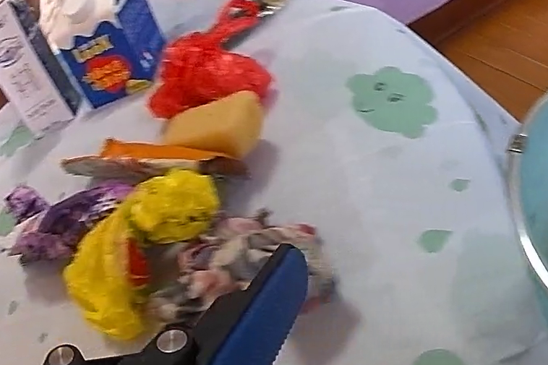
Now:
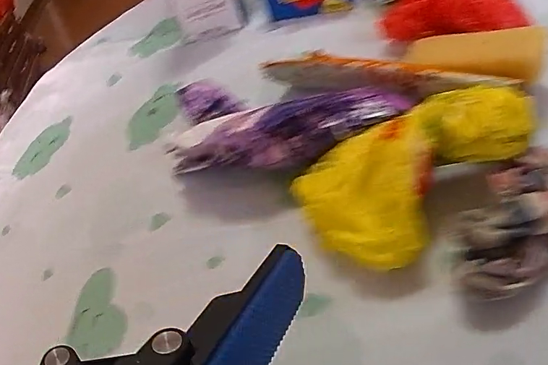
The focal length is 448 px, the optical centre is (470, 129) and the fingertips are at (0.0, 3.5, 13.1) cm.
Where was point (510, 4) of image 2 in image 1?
[247, 65]
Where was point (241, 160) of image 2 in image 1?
[42, 254]
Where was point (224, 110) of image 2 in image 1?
[36, 210]
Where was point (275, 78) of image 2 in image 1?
[75, 173]
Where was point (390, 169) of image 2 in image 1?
[106, 258]
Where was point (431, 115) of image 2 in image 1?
[127, 207]
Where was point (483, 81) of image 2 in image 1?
[179, 163]
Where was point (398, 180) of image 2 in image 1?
[111, 267]
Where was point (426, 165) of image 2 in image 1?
[128, 252]
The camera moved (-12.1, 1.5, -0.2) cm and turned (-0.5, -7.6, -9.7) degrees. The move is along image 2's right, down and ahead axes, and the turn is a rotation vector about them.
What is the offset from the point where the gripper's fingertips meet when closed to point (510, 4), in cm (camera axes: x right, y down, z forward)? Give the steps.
In image 1: (247, 65)
Lens distortion: too large to triangulate
Depth by eye ≈ 26.4 cm
Right of the camera ≈ 2.5 cm
Down from the camera ≈ -7.6 cm
Offset = (right, down, depth) - fingertips = (2.5, -7.6, 26.4) - (0.0, 3.5, 13.1) = (2.5, -11.1, 13.3) cm
Is that point where the fingertips would close? no
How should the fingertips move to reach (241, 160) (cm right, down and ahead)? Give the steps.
In image 1: (42, 254)
Lens distortion: too large to triangulate
Depth by eye ≈ 18.8 cm
Right of the camera ≈ -10.6 cm
Down from the camera ≈ 1.4 cm
Offset = (right, down, depth) - fingertips = (-10.6, 1.4, 18.8) - (0.0, 3.5, 13.1) = (-10.6, -2.1, 5.7) cm
Is that point where the fingertips would close? no
